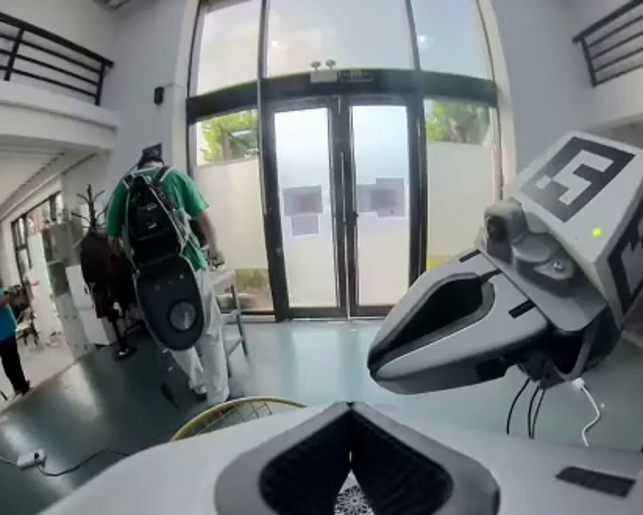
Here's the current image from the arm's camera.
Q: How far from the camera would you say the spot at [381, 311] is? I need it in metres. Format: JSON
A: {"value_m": 2.43}
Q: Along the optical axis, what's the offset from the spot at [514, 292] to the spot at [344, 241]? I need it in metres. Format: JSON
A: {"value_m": 2.29}
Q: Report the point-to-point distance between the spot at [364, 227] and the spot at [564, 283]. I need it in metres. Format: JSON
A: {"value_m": 2.29}
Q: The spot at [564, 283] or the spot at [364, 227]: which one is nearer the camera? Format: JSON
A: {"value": "spot at [564, 283]"}
